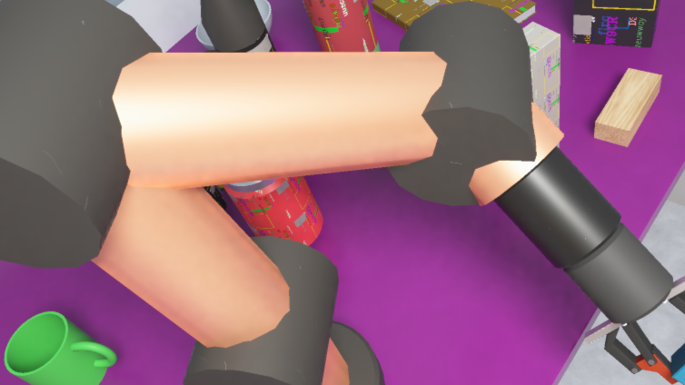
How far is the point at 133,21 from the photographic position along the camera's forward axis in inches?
13.55

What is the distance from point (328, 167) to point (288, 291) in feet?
0.412

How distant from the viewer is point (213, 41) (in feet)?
2.634

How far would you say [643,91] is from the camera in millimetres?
735

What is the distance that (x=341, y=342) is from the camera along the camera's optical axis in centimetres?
62.2

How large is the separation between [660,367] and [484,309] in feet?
0.657

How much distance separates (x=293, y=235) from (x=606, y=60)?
49.0 cm

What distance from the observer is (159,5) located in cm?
109.1

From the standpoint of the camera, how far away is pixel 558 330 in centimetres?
60.5

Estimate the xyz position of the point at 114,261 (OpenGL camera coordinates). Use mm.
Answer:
(-138, -42, -366)

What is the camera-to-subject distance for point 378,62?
1.335 feet

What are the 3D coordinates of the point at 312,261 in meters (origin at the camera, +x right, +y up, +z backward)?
(-0.026, -0.058, -0.507)

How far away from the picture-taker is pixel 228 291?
416 mm

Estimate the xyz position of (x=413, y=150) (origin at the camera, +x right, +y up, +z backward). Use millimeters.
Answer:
(50, 30, -425)

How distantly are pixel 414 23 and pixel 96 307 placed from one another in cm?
56.1

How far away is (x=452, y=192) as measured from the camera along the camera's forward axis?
0.470 metres
